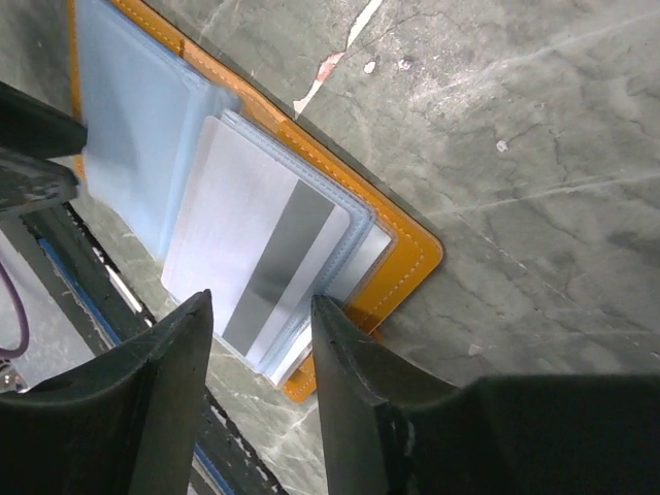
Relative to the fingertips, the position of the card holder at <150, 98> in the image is higher.
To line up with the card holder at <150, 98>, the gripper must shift left.
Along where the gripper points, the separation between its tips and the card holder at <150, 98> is 0.059 m.
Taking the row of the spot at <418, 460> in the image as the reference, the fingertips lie above it.
